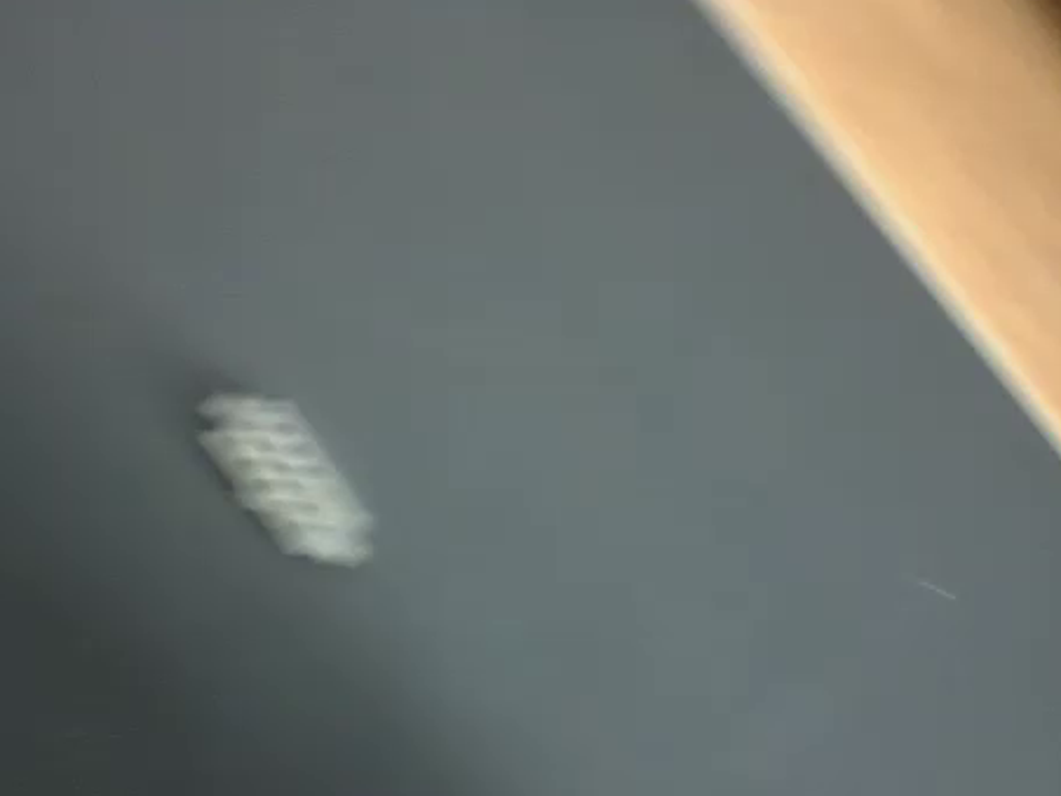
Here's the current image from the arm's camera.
gripper opening for the terminal near (287,477) (meters):
0.018
length (the terminal near (287,477)) (meters):
0.036
viewer distance to the terminal near (287,477) (meters):
0.244
